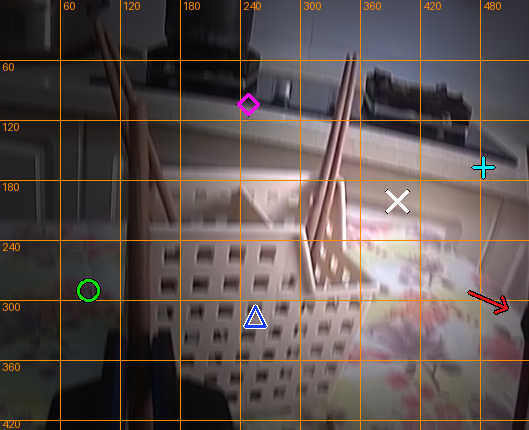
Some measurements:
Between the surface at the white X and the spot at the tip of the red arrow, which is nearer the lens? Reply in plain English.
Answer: Closer: the spot at the tip of the red arrow
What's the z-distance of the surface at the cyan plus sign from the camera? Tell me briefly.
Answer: Roughly 29.6 inches.
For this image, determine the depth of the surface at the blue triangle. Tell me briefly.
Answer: 11.0 inches or so.
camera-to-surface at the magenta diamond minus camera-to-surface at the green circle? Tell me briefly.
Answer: 16.1 inches behind.
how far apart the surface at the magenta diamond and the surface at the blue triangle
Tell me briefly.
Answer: Around 23.8 inches, point to point.
